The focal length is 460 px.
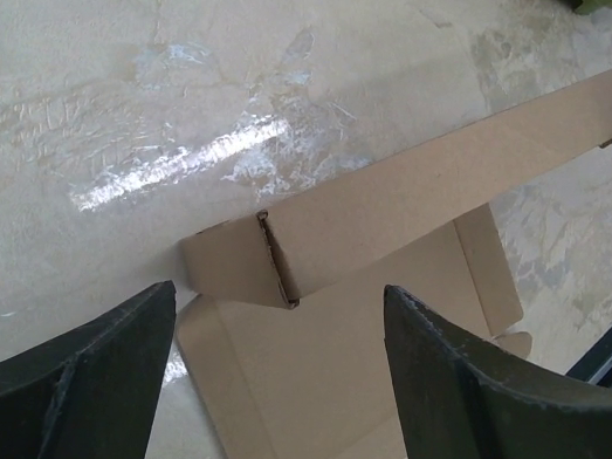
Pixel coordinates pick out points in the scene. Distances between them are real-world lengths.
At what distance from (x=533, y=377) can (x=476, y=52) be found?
1.156ft

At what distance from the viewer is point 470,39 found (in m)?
0.366

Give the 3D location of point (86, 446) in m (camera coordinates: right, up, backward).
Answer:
(-0.042, -0.042, -0.087)

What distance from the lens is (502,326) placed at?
1.176 feet

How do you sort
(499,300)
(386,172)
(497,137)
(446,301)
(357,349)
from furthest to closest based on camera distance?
(499,300)
(446,301)
(357,349)
(497,137)
(386,172)

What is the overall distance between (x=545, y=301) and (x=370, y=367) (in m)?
0.184

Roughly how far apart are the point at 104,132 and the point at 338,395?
0.687 feet

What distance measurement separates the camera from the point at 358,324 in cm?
30.3

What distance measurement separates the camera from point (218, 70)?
0.269 metres

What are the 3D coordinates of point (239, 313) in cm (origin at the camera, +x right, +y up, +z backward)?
(-3.9, -4.9, -26.7)

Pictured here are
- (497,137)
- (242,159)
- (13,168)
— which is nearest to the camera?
(497,137)

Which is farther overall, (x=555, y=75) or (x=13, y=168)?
(x=555, y=75)

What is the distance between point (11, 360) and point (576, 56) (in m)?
0.500

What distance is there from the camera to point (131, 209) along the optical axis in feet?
0.801

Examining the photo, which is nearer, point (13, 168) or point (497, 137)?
point (497, 137)

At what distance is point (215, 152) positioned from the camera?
267 millimetres

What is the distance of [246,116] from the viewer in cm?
27.6

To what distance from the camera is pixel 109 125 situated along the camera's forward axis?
24.1 cm

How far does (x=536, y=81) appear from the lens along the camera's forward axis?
0.400 meters

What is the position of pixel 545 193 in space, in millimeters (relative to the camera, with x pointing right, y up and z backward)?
(209, 31, -396)

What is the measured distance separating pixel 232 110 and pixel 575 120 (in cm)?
18.0

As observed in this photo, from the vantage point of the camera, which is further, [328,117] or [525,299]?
[525,299]

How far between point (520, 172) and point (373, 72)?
0.568 feet
